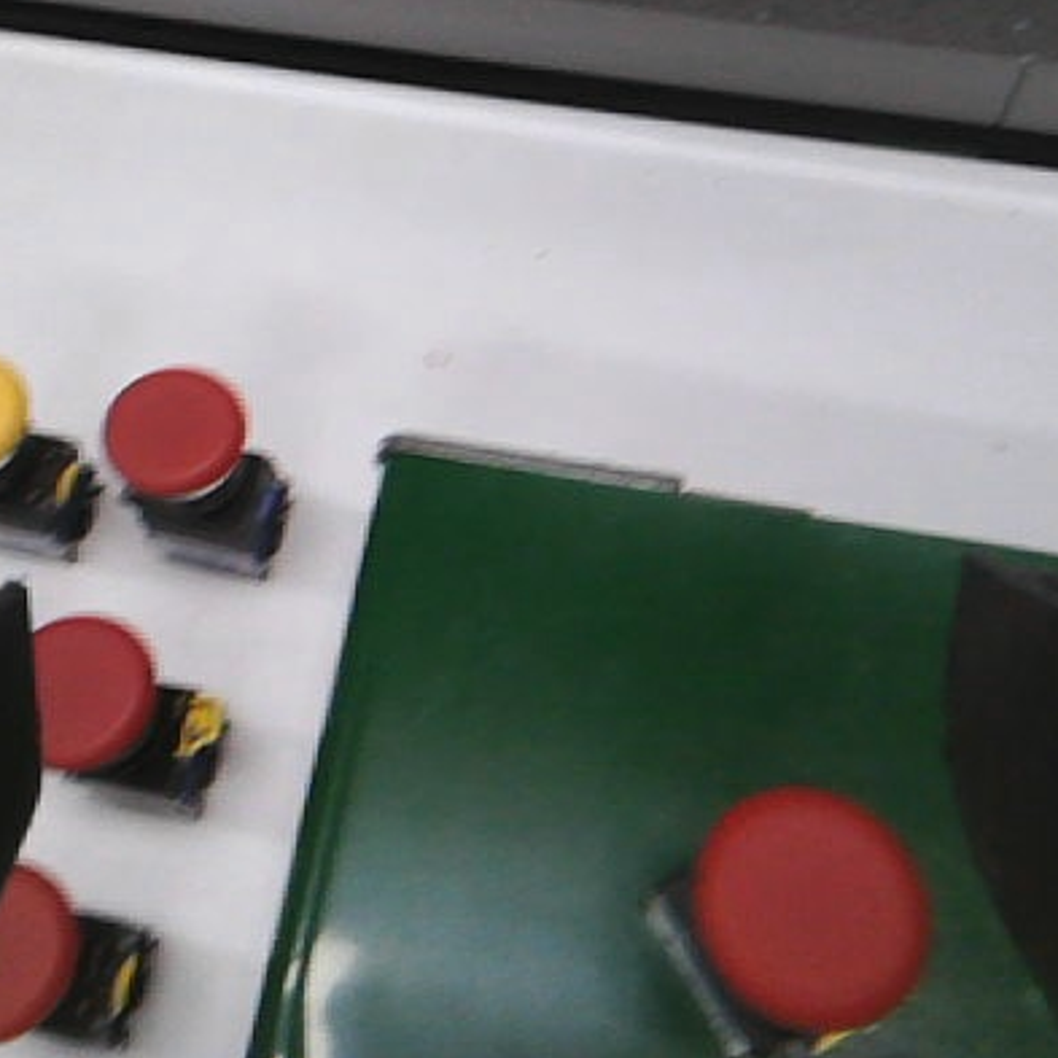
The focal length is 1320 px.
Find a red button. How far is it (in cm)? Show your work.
Location: (806, 889)
Edge pixels: (731, 990), (891, 830)
Span in pixels = sqrt((891 - 731)**2 + (990 - 830)**2) = 226 px
Physical span ~ 3.7 cm
Depth = focal length * physical span / span in pixels = 1320 * 3.7 / 226 = 21.6 cm
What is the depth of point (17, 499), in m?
0.371
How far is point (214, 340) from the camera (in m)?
0.442
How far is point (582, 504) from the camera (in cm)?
33.6
